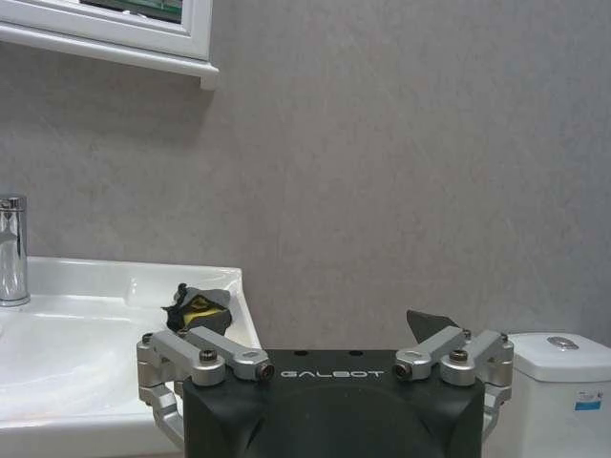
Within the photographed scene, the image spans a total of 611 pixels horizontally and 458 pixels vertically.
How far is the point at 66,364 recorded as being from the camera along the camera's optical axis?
0.59m

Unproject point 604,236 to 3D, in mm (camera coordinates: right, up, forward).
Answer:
(859, -14, 1035)

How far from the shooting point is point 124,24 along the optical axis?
583mm

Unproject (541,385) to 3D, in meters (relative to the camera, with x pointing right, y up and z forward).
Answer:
(0.545, -0.351, 0.827)

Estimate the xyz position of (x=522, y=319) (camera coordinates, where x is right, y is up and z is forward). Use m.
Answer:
(0.607, -0.241, 1.003)

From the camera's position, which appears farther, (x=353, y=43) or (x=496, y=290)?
(x=496, y=290)

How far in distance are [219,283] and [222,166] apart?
0.24 metres

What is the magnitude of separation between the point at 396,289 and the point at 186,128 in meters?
0.60

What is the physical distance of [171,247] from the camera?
2.478 feet

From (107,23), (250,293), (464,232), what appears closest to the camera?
(107,23)

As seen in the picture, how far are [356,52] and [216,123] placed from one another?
33.9cm

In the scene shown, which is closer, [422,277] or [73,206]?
[73,206]

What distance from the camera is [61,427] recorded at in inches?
11.88

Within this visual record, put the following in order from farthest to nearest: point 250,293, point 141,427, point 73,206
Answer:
point 250,293 > point 73,206 > point 141,427

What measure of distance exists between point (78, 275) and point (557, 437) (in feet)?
3.63

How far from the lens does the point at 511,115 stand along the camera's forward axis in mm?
910

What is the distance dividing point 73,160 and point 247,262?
1.270 ft

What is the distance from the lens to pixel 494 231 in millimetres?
944

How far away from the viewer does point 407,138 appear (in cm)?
85.1

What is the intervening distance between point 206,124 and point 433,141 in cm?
51.7

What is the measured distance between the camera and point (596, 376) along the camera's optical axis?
2.796 feet

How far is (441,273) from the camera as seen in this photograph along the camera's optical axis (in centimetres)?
92.3

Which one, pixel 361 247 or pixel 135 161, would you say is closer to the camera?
pixel 135 161
